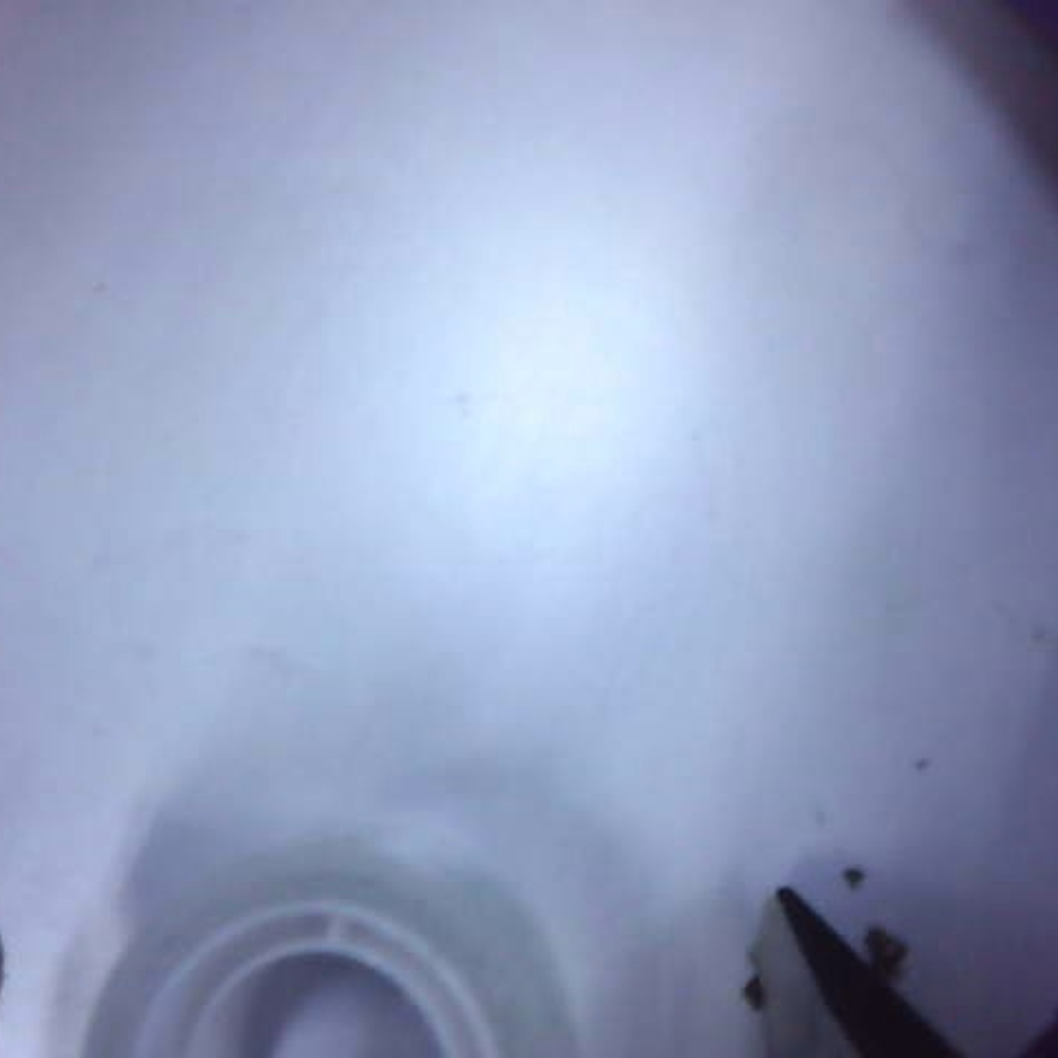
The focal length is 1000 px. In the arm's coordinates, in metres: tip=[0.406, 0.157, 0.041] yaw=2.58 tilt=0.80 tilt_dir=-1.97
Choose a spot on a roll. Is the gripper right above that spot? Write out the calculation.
Roll: at (336, 970)
Where the gripper would land: (407, 902)
Gap right in the picture ≈ -0.007 m
Gap up in the picture ≈ -0.007 m
Picture right, in the arm's axes = (cos(yaw), sin(yaw)) = (cos(2.58), sin(2.58)) = (-0.846, 0.533)
Picture up, in the arm's axes = (-sin(yaw), cos(yaw)) = (-0.533, -0.846)
Move = gap right * picture right + gap up * picture up = -0.007 * (-0.846, 0.533) + (-0.007) * (-0.533, -0.846) = (0.010, 0.002) m
New position = tip + move = (0.406, 0.157) + (0.010, 0.002) = (0.416, 0.159) m
Distance to move = sqrt(0.010^2 + 0.002^2) = 0.010 m
Lined up (within 0.02 m)? 0.010 < 0.02, so yes
